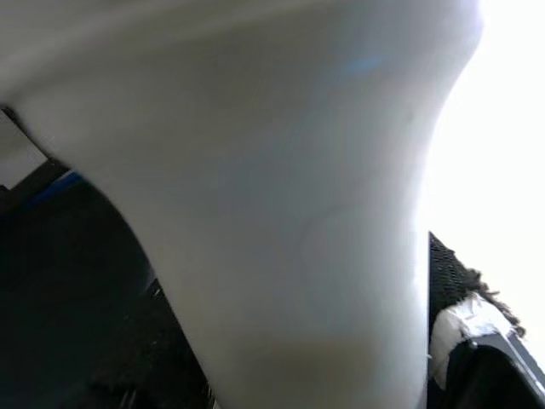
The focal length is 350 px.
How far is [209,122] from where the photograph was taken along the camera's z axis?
5.5 cm

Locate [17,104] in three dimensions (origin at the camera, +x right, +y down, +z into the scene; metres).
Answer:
(-0.050, -0.018, 0.066)

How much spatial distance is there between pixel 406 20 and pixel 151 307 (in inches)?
2.59

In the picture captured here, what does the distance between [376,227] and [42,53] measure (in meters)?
0.076

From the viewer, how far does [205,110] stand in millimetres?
54

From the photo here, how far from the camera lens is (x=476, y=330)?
0.059m

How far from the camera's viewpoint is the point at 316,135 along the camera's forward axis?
0.182ft

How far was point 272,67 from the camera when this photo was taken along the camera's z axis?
0.171 ft

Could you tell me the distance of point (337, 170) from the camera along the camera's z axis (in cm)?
5.8

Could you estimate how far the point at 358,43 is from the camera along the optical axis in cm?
5.2

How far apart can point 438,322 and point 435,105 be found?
39 mm

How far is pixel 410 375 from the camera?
0.060 metres

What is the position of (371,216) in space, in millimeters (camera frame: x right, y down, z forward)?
(17, 3, 61)

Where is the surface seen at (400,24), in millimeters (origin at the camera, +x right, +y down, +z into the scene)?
(19, -27, 53)

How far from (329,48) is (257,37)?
11 millimetres

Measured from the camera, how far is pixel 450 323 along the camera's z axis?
61mm

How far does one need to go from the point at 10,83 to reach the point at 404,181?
8.8 centimetres

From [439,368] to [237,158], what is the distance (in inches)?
2.04
